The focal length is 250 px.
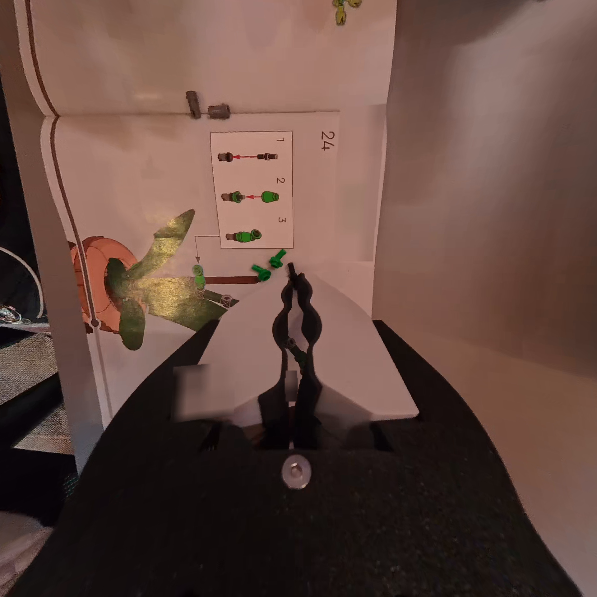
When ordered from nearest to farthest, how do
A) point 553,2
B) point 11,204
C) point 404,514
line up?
point 404,514 < point 553,2 < point 11,204

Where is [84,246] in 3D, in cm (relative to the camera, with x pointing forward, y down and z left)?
(14.7, -3.0, 12.5)

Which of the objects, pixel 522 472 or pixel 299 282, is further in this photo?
pixel 522 472

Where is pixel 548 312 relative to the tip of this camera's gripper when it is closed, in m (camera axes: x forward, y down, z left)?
(0.002, 0.018, -0.146)

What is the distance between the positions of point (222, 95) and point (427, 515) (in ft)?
0.573

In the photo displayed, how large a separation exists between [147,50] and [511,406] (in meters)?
0.286

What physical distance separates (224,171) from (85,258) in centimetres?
9.8

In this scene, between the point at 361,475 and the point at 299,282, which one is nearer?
the point at 361,475

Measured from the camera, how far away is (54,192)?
0.461 feet

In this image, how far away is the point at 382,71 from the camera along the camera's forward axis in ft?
0.401

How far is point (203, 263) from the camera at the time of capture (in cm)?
14.6

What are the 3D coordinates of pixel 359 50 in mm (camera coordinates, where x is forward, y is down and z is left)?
(121, -120, -29)

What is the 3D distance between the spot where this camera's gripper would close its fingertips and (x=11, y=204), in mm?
273

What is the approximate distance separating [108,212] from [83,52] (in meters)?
0.076

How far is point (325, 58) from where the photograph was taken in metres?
0.122

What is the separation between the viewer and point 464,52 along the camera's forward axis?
12.0 cm

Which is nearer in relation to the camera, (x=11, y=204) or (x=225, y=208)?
(x=225, y=208)

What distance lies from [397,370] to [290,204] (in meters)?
0.102

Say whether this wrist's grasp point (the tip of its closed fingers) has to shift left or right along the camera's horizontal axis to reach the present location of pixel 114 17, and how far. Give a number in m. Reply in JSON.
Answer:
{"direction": "left", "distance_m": 0.088}

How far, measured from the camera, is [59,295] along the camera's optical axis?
154 mm

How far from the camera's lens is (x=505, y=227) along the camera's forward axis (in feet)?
0.448

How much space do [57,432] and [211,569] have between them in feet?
4.754

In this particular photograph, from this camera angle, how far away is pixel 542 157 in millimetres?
128

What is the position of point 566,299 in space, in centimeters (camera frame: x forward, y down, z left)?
(14.3, 0.1, -15.3)

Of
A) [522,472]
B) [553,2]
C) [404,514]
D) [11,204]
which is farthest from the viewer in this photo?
[11,204]

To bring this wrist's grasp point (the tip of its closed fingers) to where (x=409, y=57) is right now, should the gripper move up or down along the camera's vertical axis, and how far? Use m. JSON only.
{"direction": "up", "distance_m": 0.106}

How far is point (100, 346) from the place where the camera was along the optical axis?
0.160 m
